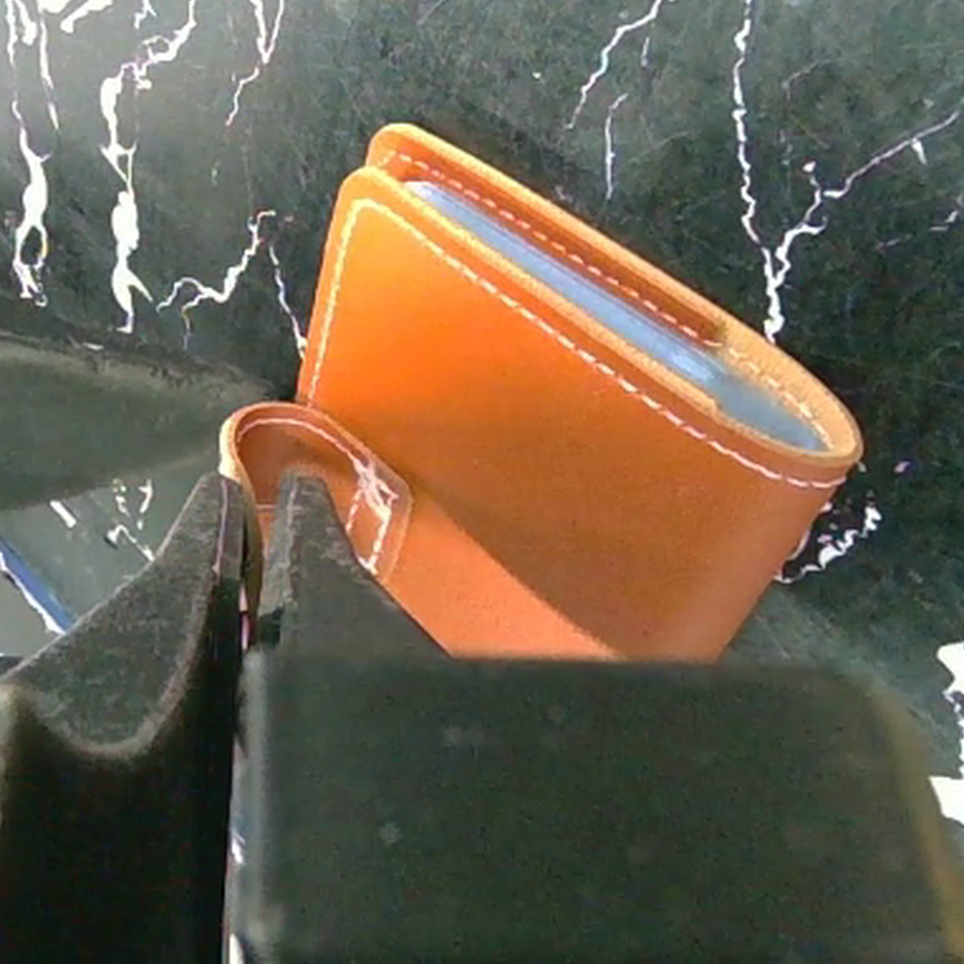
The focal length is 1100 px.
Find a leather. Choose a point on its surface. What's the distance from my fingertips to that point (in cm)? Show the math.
Where the fingertips would meet: at (264, 499), depth ≈ 14.9 cm
Leather: at (576, 516), depth ≈ 13.7 cm
Ahead = object depth − fingertip depth = 13.7 − 14.9 = -1.2 cm
Right of the fingertips ≈ 4.0 cm
Down from the fingertips ≈ 0.1 cm
Straight-line distance = √(ahead² + right² + down²) = √((-1.2)² + 4.0² + 0.1²) = 4.2 cm
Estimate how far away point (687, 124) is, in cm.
13.1
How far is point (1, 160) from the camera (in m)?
0.25
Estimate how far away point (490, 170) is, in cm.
14.9
